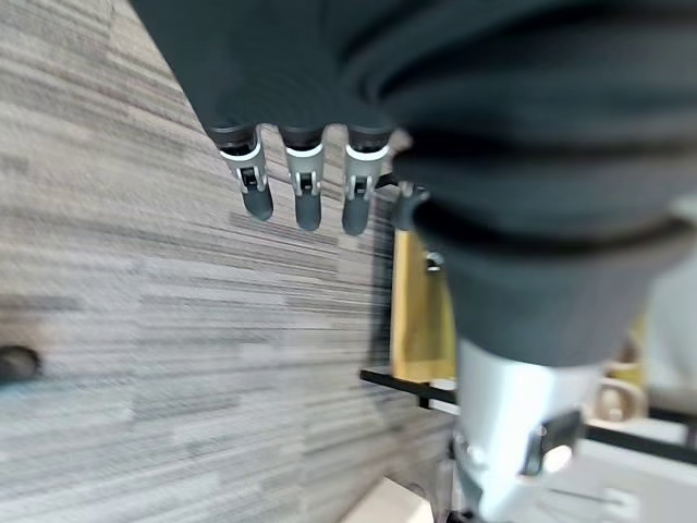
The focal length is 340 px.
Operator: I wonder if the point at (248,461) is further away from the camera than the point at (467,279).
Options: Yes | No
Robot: Yes
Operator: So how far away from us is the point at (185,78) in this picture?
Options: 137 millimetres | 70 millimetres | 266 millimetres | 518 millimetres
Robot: 70 millimetres
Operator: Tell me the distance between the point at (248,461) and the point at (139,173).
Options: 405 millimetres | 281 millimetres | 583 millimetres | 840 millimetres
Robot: 583 millimetres
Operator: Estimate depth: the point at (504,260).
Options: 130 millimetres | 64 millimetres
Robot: 64 millimetres
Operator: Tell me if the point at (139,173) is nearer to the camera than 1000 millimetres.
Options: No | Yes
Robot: Yes
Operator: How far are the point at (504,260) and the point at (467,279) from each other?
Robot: 12 millimetres.
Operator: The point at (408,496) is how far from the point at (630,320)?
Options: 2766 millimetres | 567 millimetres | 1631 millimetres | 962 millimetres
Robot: 962 millimetres
